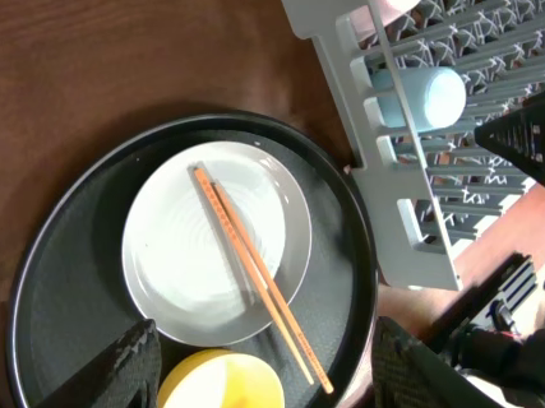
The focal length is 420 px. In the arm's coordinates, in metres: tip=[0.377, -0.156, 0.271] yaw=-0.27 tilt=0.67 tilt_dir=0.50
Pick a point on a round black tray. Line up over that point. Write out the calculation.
Round black tray: at (73, 307)
Where the gripper would land: (100, 230)
Offset right in the picture ≈ -0.020 m
Offset up in the picture ≈ -0.060 m
Picture right, in the arm's axes = (cos(yaw), sin(yaw)) = (cos(-0.27), sin(-0.27)) = (0.964, -0.267)
Picture up, in the arm's axes = (-sin(yaw), cos(yaw)) = (0.267, 0.964)
Move = offset right × picture right + offset up × picture up = -0.020 × (0.964, -0.267) + (-0.060) × (0.267, 0.964) = (-0.035, -0.052) m
Target = tip + move = (0.377, -0.156) + (-0.035, -0.052) = (0.342, -0.208) m
Distance to move = √((-0.035)² + (-0.052)²) = 0.063 m
Already lined up (within 0.02 m)? 0.063 ≥ 0.02, so no
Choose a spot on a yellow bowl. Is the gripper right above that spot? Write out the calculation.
Yellow bowl: at (221, 389)
Where the gripper would land: (100, 230)
Offset right in the picture ≈ 0.106 m
Offset up in the picture ≈ -0.152 m
Picture right, in the arm's axes = (cos(yaw), sin(yaw)) = (cos(-0.27), sin(-0.27)) = (0.964, -0.267)
Picture up, in the arm's axes = (-sin(yaw), cos(yaw)) = (0.267, 0.964)
Move = offset right × picture right + offset up × picture up = 0.106 × (0.964, -0.267) + (-0.152) × (0.267, 0.964) = (0.062, -0.175) m
Target = tip + move = (0.377, -0.156) + (0.062, -0.175) = (0.439, -0.331) m
Distance to move = √(0.062² + (-0.175)²) = 0.186 m
Lined up (within 0.02 m)? 0.186 ≥ 0.02, so no
